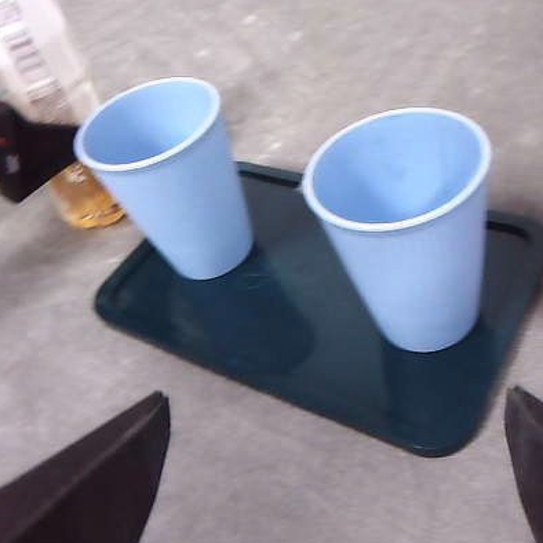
1. Which answer, left or right, is the true side of the gripper where the pale bottle located at x=15, y=22 sits in the camera view?
left
2. If a vertical line through the gripper splits the frame and I delete the piece lacking the pale bottle located at x=15, y=22, is it the right or left piece that gets deleted?
right
